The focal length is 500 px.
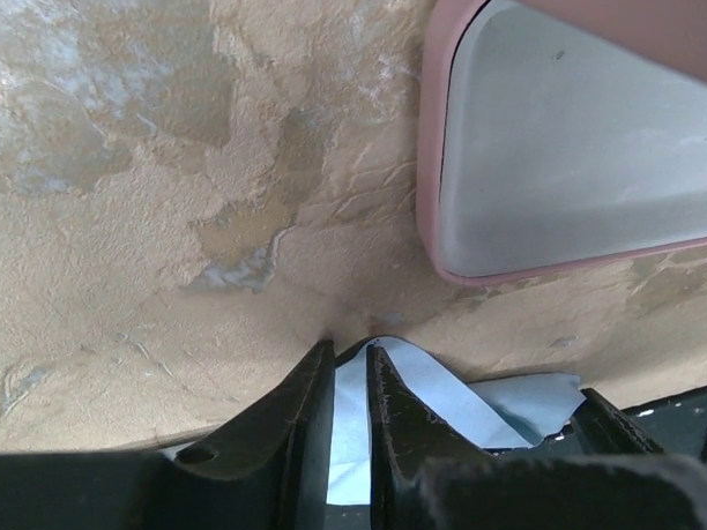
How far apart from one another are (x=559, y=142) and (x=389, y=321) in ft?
0.22

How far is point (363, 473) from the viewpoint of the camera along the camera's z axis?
0.20m

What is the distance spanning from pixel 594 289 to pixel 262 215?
0.351 ft

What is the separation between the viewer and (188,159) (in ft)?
0.32

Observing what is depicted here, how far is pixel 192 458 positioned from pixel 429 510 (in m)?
0.05

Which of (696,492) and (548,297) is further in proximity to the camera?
(548,297)

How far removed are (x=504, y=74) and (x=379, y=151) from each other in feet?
0.10

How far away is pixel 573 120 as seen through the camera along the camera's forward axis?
10.6cm

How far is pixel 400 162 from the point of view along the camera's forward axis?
108 mm

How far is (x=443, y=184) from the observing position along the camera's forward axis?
0.11 metres

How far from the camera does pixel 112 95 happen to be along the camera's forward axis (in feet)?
0.29

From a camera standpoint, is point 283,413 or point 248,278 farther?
point 248,278

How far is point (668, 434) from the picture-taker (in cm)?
24.3

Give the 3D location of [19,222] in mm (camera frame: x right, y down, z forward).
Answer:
(-67, -9, 102)

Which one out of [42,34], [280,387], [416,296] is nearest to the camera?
[42,34]

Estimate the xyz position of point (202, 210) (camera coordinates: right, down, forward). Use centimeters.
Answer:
(-3.2, -1.2, 10.8)

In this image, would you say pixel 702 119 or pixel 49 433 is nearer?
pixel 702 119

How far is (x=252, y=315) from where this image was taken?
5.22 inches

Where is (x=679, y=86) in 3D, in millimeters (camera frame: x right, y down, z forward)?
(71, -39, 105)

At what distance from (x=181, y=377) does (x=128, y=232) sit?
0.05 meters

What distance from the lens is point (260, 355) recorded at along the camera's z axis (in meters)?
0.14

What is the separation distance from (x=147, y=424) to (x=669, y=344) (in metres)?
0.19

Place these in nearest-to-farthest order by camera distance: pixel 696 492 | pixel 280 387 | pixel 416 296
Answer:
1. pixel 696 492
2. pixel 280 387
3. pixel 416 296
